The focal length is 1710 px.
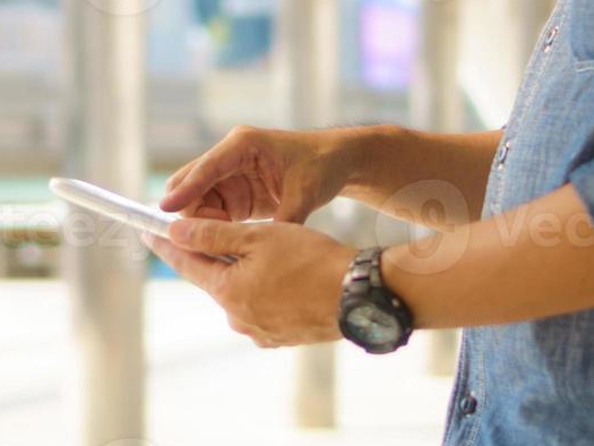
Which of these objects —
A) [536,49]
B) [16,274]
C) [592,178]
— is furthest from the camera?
[16,274]

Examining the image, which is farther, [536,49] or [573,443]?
[536,49]

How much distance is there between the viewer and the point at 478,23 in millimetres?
21742

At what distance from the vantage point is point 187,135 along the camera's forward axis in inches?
1763

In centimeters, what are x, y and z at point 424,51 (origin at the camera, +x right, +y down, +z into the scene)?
(97, -130, 1314)

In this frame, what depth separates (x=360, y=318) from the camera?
1311 mm

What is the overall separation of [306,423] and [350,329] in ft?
30.4

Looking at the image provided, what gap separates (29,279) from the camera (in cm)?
3113

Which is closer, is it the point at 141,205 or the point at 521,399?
the point at 521,399

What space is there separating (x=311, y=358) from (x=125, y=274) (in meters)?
3.11

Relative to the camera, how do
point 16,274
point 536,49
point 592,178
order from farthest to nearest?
point 16,274
point 536,49
point 592,178

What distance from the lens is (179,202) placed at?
1.70m

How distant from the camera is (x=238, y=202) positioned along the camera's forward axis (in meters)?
1.74

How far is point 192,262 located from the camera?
146 cm

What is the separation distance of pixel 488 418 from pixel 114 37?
6396 mm

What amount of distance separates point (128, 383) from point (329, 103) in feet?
10.7

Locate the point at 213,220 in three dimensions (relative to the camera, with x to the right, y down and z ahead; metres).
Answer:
(-0.07, 0.00, 1.51)

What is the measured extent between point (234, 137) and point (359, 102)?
140ft

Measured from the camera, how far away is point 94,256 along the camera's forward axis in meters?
7.49

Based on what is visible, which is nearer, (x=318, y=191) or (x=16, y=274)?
(x=318, y=191)

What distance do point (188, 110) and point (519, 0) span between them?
32728 mm

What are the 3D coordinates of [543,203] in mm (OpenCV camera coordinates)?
(176, -14, 1236)

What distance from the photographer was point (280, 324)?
4.54ft
